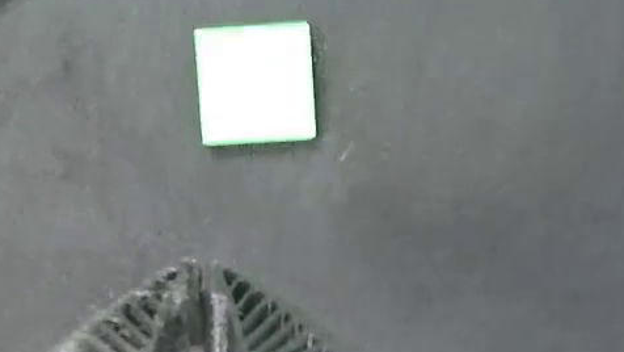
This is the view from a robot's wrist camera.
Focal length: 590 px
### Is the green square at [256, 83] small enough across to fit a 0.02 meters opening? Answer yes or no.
no

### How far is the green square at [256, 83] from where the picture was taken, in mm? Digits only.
197

